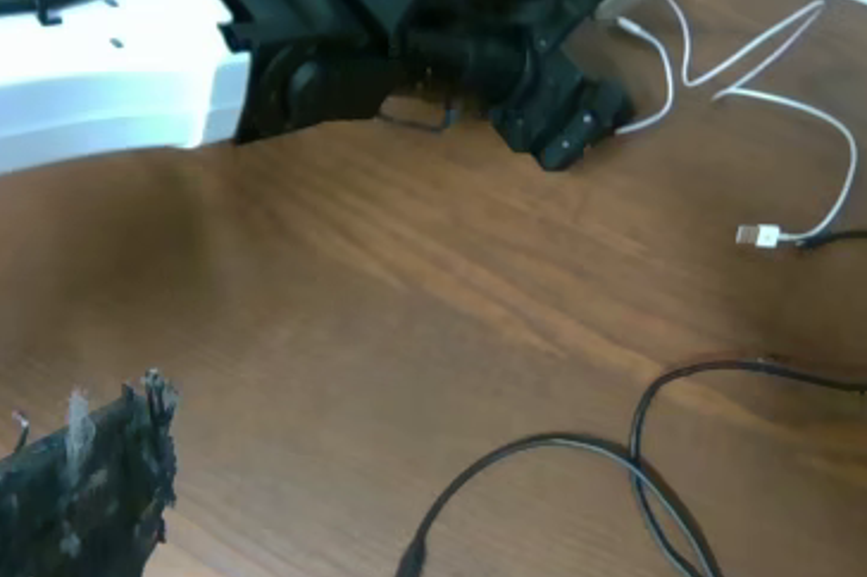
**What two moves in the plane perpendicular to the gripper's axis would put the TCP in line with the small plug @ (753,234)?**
The gripper should go 13.8 cm right and 16.3 cm down.

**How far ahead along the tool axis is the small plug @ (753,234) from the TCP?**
Roughly 37.6 cm.

